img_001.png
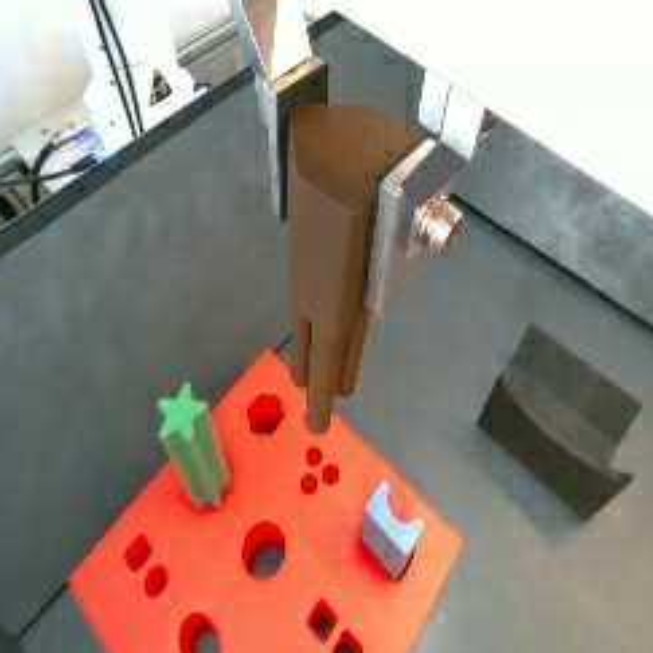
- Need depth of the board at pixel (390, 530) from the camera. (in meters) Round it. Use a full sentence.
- The camera is separated from the board at pixel (390, 530) by 0.31 meters.
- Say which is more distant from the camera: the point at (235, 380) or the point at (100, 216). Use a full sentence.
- Depth comparison of the point at (235, 380) and the point at (100, 216): the farther is the point at (235, 380).
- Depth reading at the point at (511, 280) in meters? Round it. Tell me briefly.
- The point at (511, 280) sits 0.56 meters from the camera.
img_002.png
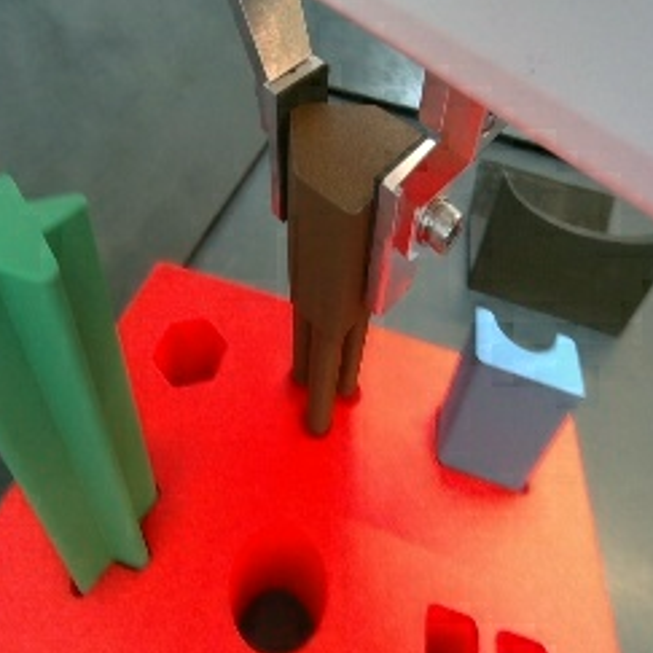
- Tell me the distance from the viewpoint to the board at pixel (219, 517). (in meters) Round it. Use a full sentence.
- The camera sees the board at pixel (219, 517) at a depth of 0.16 meters.
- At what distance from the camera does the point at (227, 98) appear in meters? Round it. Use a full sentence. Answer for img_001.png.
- The range from the camera to the point at (227, 98) is 0.47 meters.
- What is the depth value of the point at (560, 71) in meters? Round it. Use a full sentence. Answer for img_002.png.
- In camera coordinates, the point at (560, 71) has a depth of 0.06 meters.
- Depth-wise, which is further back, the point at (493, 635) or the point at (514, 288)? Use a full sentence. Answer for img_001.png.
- Checking the point at (493, 635) against the point at (514, 288), the farther from the camera turns out to be the point at (514, 288).
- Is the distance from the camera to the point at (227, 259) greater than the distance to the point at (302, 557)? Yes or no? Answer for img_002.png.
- yes
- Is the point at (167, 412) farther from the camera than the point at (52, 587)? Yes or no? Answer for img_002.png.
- yes
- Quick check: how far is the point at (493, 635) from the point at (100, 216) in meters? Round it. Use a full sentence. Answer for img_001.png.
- In the real scene, the point at (493, 635) and the point at (100, 216) are separated by 0.45 meters, point to point.
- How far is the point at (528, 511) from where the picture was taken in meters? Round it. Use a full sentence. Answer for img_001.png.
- From the lens, the point at (528, 511) is about 0.42 meters away.
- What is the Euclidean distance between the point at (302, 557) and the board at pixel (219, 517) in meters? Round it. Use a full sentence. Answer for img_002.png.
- From the point at (302, 557) to the board at pixel (219, 517) it is 0.04 meters.
